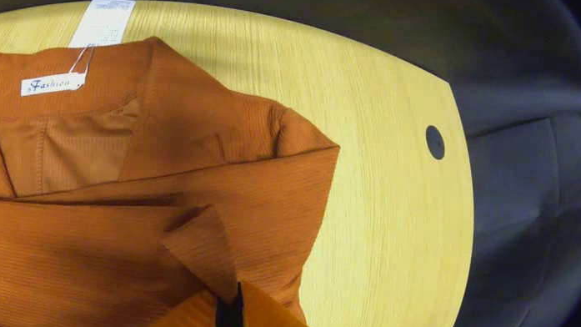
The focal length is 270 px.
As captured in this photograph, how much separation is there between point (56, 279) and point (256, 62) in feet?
0.820

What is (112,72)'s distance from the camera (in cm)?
15.6

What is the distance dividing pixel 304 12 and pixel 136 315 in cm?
33.4

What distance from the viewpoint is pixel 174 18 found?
0.618ft

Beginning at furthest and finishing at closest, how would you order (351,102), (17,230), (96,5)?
(351,102) > (96,5) > (17,230)

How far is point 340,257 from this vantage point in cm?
22.9

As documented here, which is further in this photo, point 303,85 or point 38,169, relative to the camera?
point 303,85

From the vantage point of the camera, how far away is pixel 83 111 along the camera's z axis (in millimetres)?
144

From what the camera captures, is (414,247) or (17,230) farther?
(414,247)

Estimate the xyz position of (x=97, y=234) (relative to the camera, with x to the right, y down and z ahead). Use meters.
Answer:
(-0.118, 0.051, 0.128)

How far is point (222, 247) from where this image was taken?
13.5 cm

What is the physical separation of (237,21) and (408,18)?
0.182m

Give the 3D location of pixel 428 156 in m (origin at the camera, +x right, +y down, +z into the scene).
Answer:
(0.198, -0.013, 0.343)

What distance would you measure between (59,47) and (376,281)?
1.290ft

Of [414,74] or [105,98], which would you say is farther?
[414,74]

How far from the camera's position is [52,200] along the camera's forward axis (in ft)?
0.405

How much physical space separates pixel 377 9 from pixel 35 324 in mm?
430

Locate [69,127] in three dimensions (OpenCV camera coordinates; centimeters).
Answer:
(-15.1, -3.2, 13.7)

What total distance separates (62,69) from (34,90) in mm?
29

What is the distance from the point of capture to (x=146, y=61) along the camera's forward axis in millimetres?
169

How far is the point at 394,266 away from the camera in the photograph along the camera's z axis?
0.886 feet

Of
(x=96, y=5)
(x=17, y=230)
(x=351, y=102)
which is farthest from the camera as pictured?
(x=351, y=102)

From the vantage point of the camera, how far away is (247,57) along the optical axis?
215 millimetres
